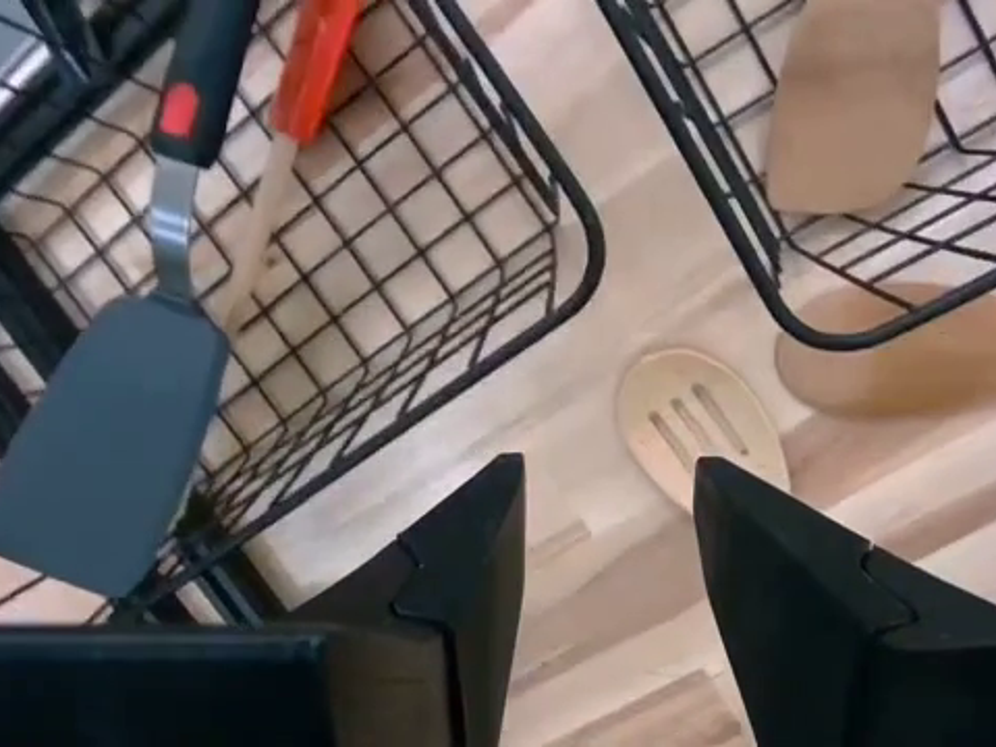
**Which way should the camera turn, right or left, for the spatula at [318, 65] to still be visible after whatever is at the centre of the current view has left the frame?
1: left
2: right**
1

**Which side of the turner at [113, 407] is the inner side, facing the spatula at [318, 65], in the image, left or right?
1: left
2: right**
2

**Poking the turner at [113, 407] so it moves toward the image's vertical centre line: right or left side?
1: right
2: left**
2

